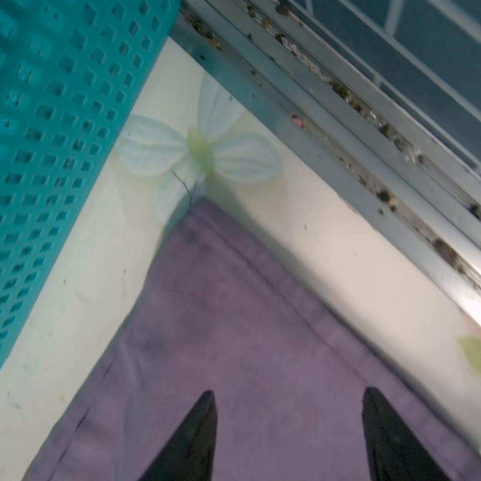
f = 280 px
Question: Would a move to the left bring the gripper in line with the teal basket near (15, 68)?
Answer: Yes

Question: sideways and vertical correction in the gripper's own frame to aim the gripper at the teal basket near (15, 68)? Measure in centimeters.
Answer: Left 10 cm; up 9 cm.

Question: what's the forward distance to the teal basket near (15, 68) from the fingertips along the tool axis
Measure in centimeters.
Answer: 5 cm.

